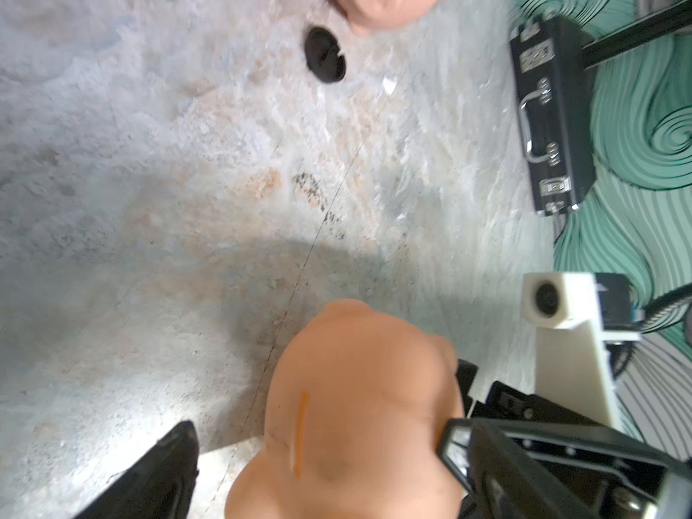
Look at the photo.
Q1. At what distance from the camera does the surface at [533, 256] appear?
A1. 55 cm.

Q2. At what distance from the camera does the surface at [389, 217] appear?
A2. 27 cm.

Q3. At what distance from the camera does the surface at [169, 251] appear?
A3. 15 cm.

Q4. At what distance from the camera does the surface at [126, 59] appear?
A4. 14 cm.

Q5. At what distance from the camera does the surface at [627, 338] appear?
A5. 17 cm.

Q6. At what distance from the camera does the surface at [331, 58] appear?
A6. 22 cm.

